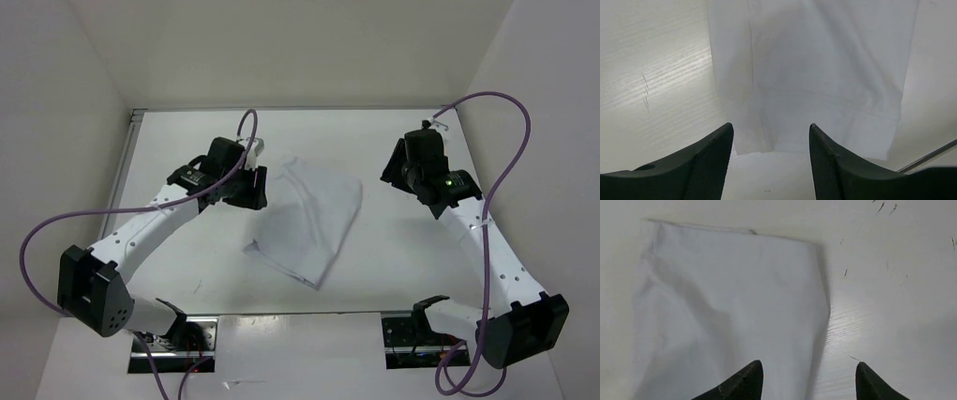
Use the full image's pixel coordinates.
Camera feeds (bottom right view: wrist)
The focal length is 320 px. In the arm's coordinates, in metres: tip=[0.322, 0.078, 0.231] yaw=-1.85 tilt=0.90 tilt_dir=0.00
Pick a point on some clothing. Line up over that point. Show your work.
Clothing: pixel (728, 322)
Spot straight below the gripper: (880, 341)
Offset right in the picture ≈ -0.189 m
Offset up in the picture ≈ 0.021 m
Picture right, in the arm's axes = (cos(yaw), sin(yaw)) = (cos(-1.85), sin(-1.85)) = (-0.276, -0.961)
Picture up, in the arm's axes = (-sin(yaw), cos(yaw)) = (0.961, -0.276)
Move = offset right · picture right + offset up · picture up = -0.189 · (-0.276, -0.961) + 0.021 · (0.961, -0.276) = (0.072, 0.176) m
Goal = tip + move = (0.322, 0.078) + (0.072, 0.176) = (0.394, 0.254) m
Length of the move = √(0.072² + 0.176²) = 0.190 m
Already lined up (within 0.02 m)? 0.190 ≥ 0.02, so no
